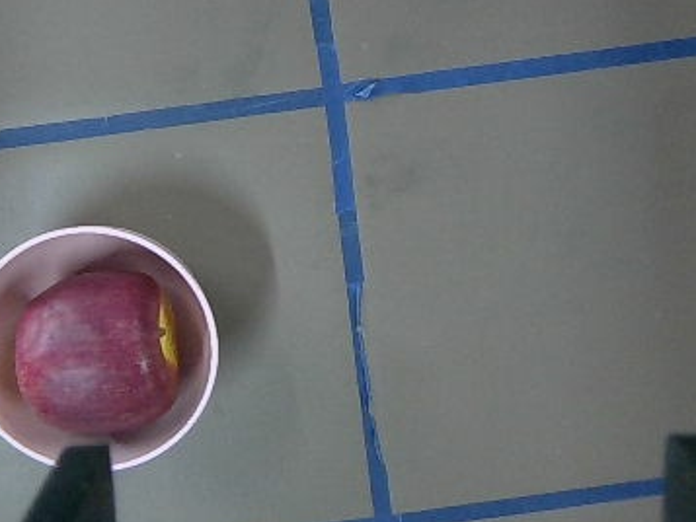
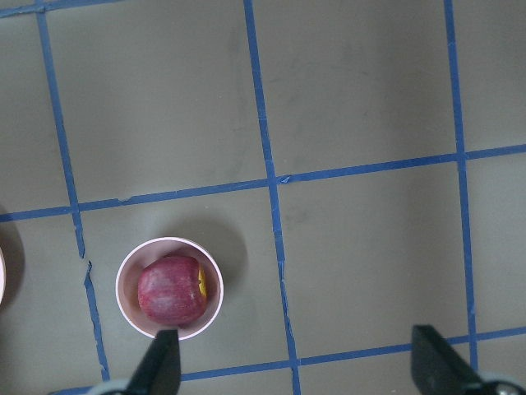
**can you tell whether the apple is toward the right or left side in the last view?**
left

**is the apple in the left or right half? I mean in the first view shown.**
left

